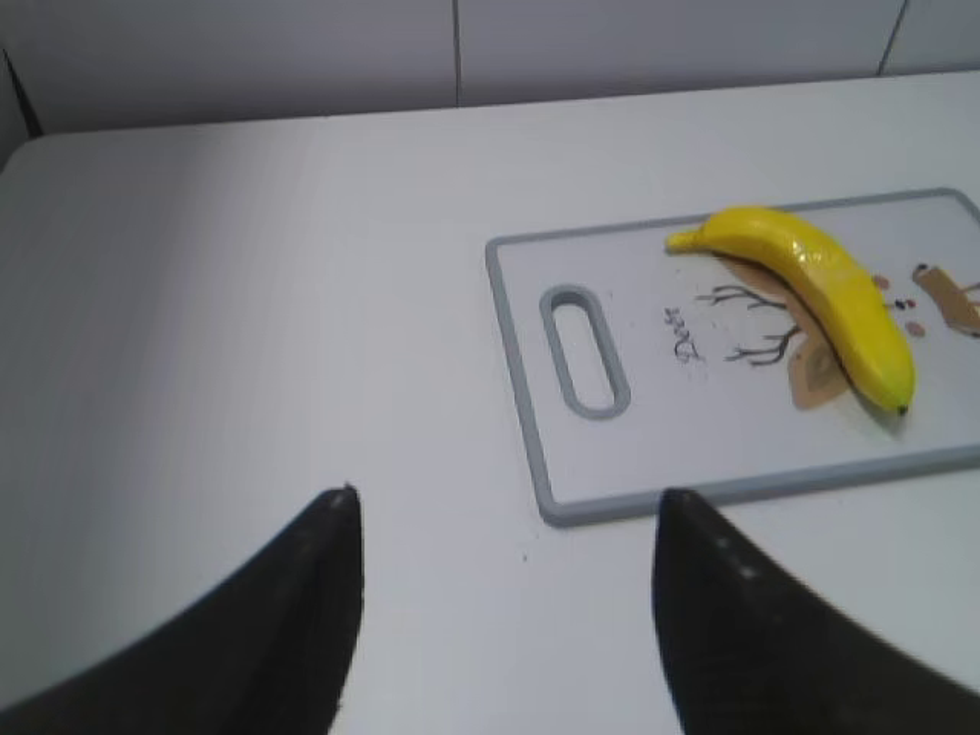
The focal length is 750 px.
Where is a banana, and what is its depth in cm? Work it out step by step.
Location: (770, 238)
Opposite edges: (712, 216), (913, 365)
Apparent size = sqrt((913 - 712)**2 + (365 - 216)**2) = 250 px
Real size ~ 16.3 cm
Depth = focal length * real size / apparent size = 750 * 16.3 / 250 = 48.9 cm
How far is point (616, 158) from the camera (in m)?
0.62
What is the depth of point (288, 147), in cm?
64.5
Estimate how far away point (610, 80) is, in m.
0.70
